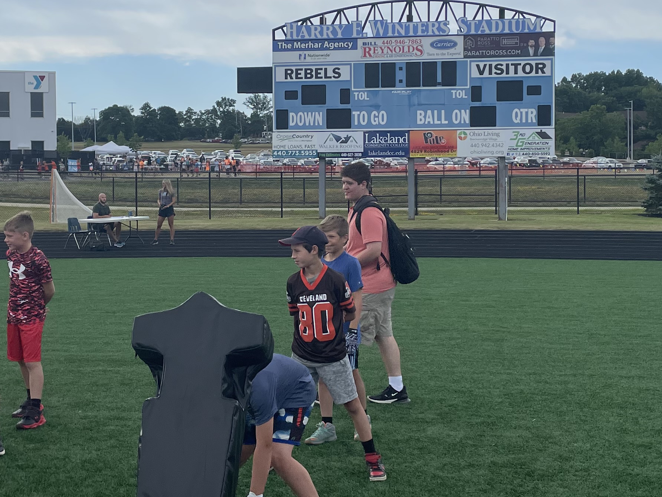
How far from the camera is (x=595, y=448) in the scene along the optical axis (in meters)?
6.68

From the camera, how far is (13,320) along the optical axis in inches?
281

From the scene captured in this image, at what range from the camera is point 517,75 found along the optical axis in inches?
1224

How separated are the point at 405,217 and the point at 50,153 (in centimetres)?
4839

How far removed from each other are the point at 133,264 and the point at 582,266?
375 inches

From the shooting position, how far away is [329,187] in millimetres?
44404

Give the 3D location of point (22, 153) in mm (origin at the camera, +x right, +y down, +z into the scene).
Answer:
(-23115, -7161, 69943)

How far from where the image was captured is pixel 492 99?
31.4m

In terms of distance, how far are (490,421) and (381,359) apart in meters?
2.48

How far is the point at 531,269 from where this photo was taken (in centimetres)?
1874

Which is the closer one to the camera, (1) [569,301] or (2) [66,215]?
(1) [569,301]

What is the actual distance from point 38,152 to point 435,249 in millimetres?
58543

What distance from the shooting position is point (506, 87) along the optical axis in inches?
1230

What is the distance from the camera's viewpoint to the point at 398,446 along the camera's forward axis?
6.83 metres

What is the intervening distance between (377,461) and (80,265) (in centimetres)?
1532

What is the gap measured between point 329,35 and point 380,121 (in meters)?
3.40

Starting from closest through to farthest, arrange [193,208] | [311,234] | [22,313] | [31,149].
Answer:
1. [311,234]
2. [22,313]
3. [193,208]
4. [31,149]

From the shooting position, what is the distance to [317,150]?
105 ft

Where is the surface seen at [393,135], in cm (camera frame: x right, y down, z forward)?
(212, -382, 3159)

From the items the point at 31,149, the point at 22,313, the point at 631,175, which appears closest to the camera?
the point at 22,313

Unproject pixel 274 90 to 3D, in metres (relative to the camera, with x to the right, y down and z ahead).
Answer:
(-1.98, -5.49, 32.42)

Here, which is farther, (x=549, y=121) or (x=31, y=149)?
(x=31, y=149)
